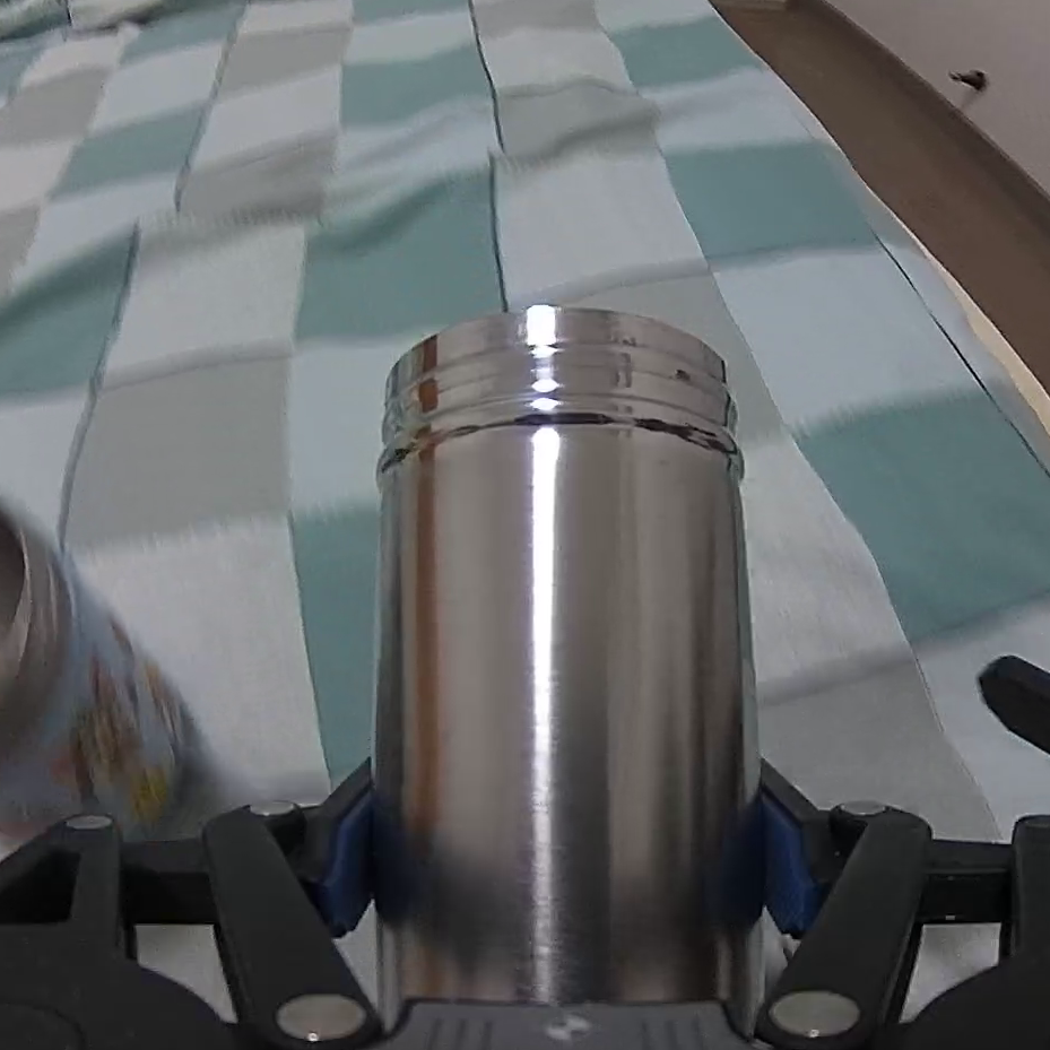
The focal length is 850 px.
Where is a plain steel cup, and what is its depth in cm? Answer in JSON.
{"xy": [560, 669], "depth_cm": 10.7}
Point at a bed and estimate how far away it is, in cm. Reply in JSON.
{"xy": [576, 183], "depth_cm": 42.2}
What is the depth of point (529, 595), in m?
0.11
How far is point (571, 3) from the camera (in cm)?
57.6
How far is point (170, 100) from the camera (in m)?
0.49
